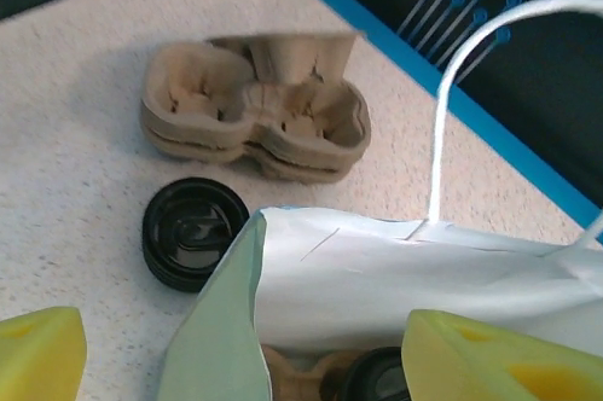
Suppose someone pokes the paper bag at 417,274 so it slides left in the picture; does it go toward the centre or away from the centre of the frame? Toward the centre
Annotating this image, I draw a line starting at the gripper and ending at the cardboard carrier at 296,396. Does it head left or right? Right
